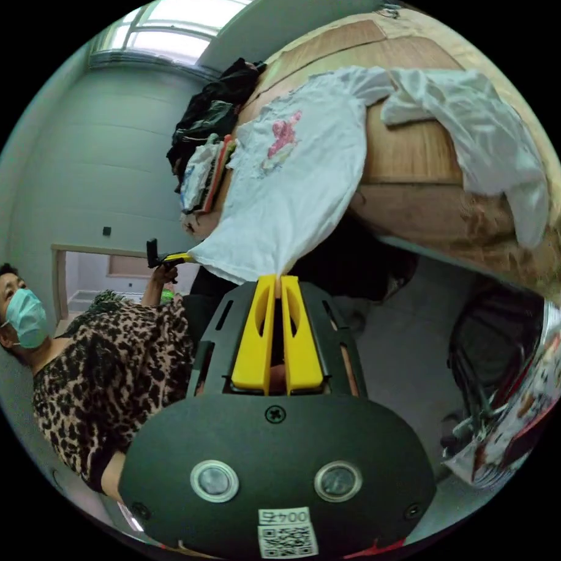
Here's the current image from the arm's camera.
**the spot at pixel [213, 168] vs the spot at pixel [312, 323], which is further away**
The spot at pixel [213, 168] is more distant.

**Please report the distance between the lens and the spot at pixel [371, 161].**
Approximately 249 mm.

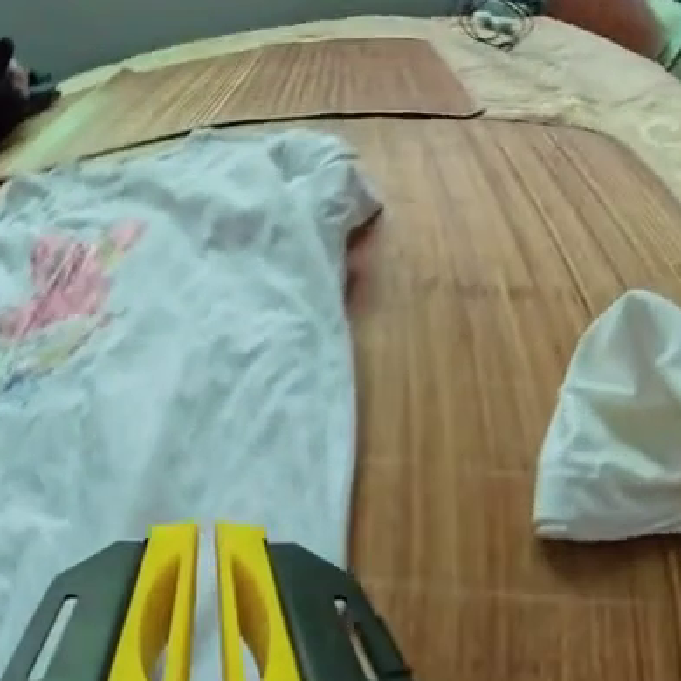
**the spot at pixel [367, 226] vs the spot at pixel [419, 430], which is further away**
The spot at pixel [367, 226] is more distant.

**Please report the distance between the lens and the spot at pixel [185, 357].**
Approximately 350 mm.

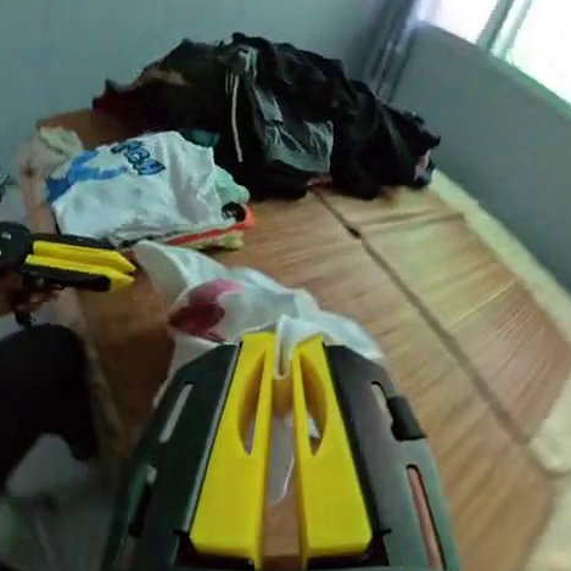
**the spot at pixel [505, 182] vs the spot at pixel [532, 290], which is further away**
The spot at pixel [505, 182] is more distant.

**Please report the distance between the lens and the spot at pixel [538, 297].**
Approximately 1179 mm.

